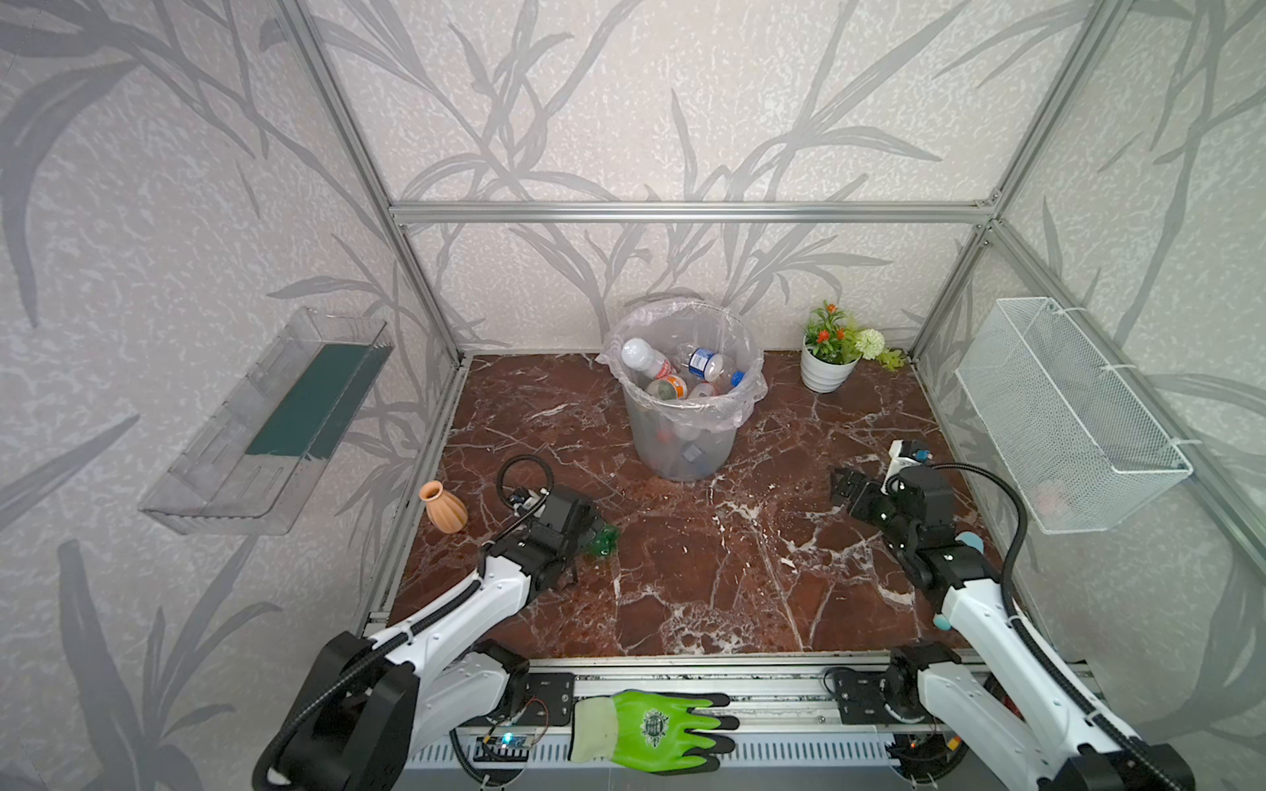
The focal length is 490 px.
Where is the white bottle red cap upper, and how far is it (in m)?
(638, 353), 0.872 m
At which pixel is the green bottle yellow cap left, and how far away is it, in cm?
(609, 540), 87.6 cm
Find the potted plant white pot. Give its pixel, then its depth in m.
(819, 376), 1.094 m
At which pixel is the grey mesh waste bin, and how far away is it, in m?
(680, 449), 0.918 m
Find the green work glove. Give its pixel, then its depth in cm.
(634, 730), 71.4 cm
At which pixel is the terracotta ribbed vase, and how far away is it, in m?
(448, 513), 0.875 m
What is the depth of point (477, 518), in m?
0.955
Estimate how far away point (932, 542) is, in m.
0.625
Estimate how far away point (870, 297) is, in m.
1.152
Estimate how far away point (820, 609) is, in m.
0.842
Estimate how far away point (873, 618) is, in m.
0.835
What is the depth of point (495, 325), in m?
1.201
